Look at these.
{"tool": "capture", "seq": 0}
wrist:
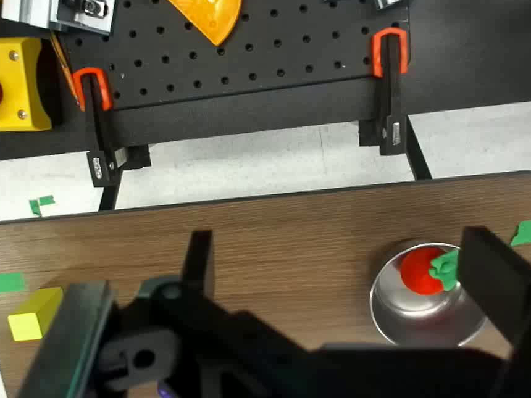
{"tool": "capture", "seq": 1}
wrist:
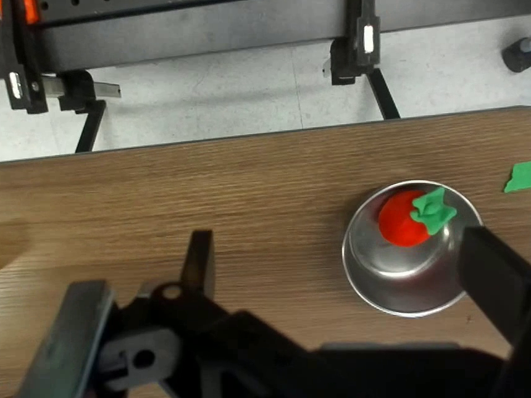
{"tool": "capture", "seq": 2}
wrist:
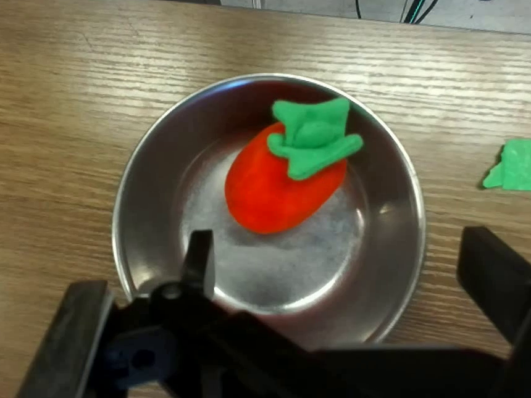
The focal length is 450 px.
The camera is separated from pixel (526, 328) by 9.4 centimeters.
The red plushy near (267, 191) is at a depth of 17.5 centimeters.
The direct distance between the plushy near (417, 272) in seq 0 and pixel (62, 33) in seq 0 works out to 40.3 centimeters.
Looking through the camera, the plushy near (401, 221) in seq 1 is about 38.3 centimeters away.
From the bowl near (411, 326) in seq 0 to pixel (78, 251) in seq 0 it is 37.9 centimeters.
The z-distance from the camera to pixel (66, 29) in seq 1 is 36.9 centimeters.
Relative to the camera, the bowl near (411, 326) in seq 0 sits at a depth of 50.4 centimeters.
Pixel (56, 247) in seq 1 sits 44.2 centimeters from the camera.
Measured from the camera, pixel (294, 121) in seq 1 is 110.2 centimeters away.
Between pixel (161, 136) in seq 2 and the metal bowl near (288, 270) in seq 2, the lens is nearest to pixel (161, 136) in seq 2.
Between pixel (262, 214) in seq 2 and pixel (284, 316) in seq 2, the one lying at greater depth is pixel (284, 316) in seq 2.
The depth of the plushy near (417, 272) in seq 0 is 45.2 centimeters.
